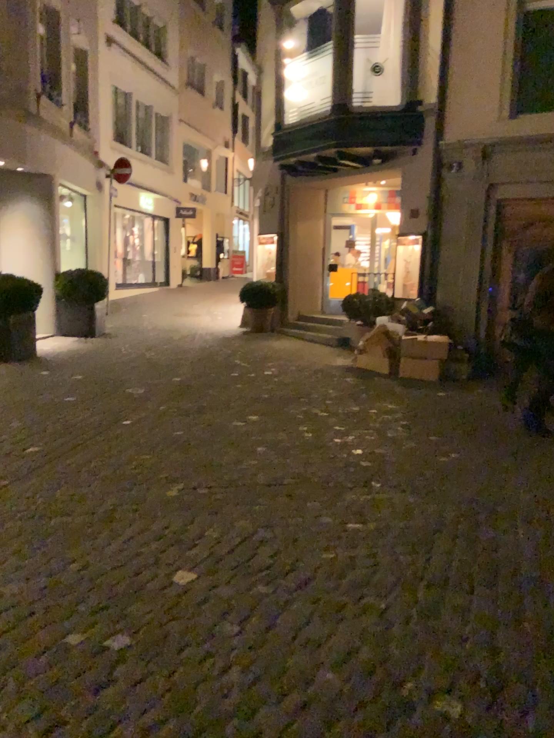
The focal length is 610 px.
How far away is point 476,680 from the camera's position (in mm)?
2094

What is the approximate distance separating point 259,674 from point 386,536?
130 cm

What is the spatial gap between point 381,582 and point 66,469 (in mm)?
2281

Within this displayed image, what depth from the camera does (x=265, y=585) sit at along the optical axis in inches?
104

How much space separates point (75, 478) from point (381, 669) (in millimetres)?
2416

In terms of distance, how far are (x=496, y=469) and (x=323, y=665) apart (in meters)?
2.73

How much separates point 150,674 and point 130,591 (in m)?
0.56

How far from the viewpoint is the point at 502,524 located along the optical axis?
3430 mm

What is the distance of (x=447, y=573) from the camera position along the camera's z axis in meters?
2.83

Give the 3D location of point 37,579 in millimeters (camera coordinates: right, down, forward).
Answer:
(-1034, 949, 2639)

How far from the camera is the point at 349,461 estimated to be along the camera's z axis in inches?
176

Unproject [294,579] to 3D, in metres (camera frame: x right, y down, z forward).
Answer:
(0.08, 0.97, 2.70)

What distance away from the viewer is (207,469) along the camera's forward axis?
4129 millimetres

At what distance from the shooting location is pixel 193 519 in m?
3.32

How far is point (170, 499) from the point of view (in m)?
3.60

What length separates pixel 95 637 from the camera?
2240 mm

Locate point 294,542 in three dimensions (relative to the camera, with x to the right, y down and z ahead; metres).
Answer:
(0.09, 0.92, 3.08)
